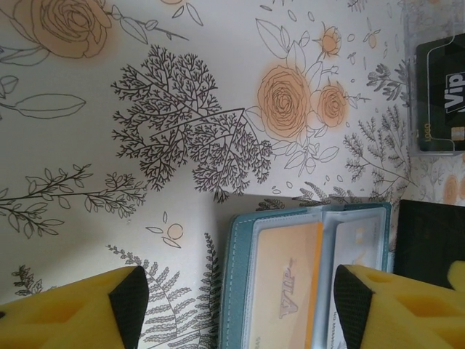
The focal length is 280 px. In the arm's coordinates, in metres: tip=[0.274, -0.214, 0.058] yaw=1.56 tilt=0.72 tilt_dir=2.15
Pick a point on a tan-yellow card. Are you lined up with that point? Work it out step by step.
Tan-yellow card: at (288, 250)
Where the gripper would land if lowered vertically: (183, 245)
Gap right in the picture ≈ 0.054 m
Gap up in the picture ≈ -0.010 m
Picture right, in the arm's axes = (cos(yaw), sin(yaw)) = (cos(1.56), sin(1.56)) = (0.011, 1.000)
Picture up, in the arm's axes = (-sin(yaw), cos(yaw)) = (-1.000, 0.011)
Move = gap right × picture right + gap up × picture up = 0.054 × (0.011, 1.000) + (-0.010) × (-1.000, 0.011) = (0.011, 0.054) m
Target = tip + move = (0.274, -0.214) + (0.011, 0.054) = (0.285, -0.160) m
Distance to move = √(0.011² + 0.054²) = 0.055 m
Lined up (within 0.02 m)? 0.055 ≥ 0.02, so no
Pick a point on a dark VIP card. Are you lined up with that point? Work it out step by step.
Dark VIP card: at (441, 57)
Where the gripper would land if lowered vertically: (183, 245)
Gap right in the picture ≈ 0.213 m
Gap up in the picture ≈ 0.114 m
Picture right, in the arm's axes = (cos(yaw), sin(yaw)) = (cos(1.56), sin(1.56)) = (0.011, 1.000)
Picture up, in the arm's axes = (-sin(yaw), cos(yaw)) = (-1.000, 0.011)
Move = gap right × picture right + gap up × picture up = 0.213 × (0.011, 1.000) + 0.114 × (-1.000, 0.011) = (-0.112, 0.214) m
Target = tip + move = (0.274, -0.214) + (-0.112, 0.214) = (0.162, 0.000) m
Distance to move = √((-0.112)² + 0.214²) = 0.242 m
Lined up (within 0.02 m)? 0.242 ≥ 0.02, so no
